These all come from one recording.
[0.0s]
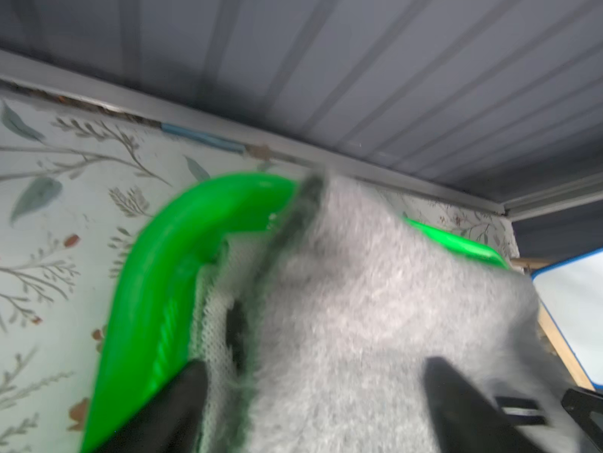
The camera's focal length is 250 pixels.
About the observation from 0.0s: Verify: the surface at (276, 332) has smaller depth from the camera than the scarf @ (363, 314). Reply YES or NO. YES
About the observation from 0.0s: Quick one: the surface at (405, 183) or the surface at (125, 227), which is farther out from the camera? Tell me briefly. the surface at (405, 183)
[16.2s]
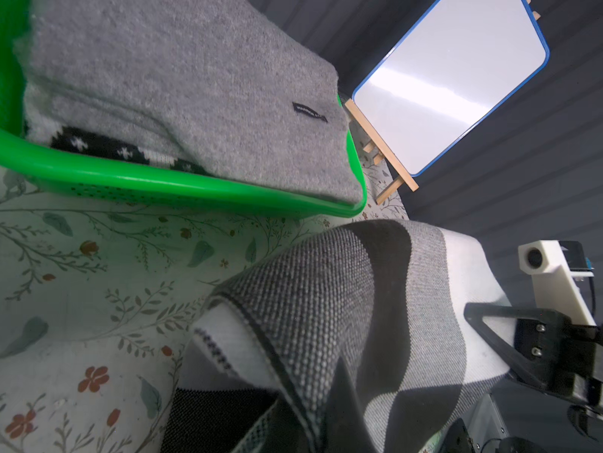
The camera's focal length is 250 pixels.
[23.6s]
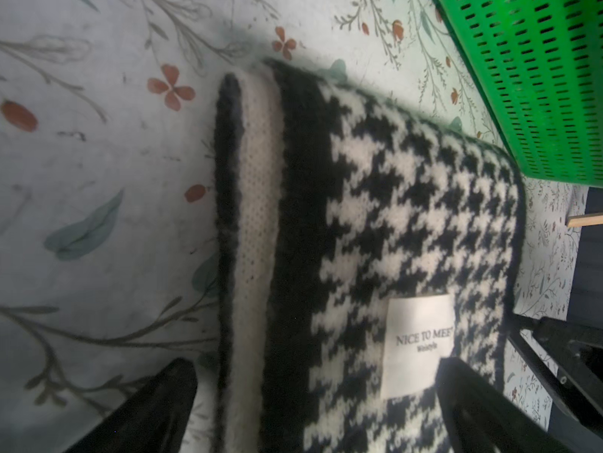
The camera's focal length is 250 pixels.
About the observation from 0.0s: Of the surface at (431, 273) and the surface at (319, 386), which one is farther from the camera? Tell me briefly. Probably the surface at (431, 273).
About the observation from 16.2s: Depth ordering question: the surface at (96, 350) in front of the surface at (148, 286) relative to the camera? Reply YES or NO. YES
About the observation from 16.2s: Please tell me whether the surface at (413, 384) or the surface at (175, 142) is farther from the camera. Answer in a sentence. I'd go with the surface at (175, 142).
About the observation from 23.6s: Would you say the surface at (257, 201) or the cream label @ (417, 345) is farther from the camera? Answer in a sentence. The cream label @ (417, 345) lies farther out.
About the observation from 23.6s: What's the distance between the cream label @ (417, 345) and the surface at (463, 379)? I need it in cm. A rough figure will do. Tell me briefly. Best guess: 4 centimetres.
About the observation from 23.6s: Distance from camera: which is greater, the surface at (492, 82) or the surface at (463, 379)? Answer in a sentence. It's the surface at (492, 82).
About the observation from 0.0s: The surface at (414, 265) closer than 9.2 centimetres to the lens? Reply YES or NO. NO
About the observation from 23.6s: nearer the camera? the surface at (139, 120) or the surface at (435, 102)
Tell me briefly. The surface at (139, 120), by the look of it.
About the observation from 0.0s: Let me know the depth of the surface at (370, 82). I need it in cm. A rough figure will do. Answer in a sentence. The surface at (370, 82) sits about 24 centimetres away.
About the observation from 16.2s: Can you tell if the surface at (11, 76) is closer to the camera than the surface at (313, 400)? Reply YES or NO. NO
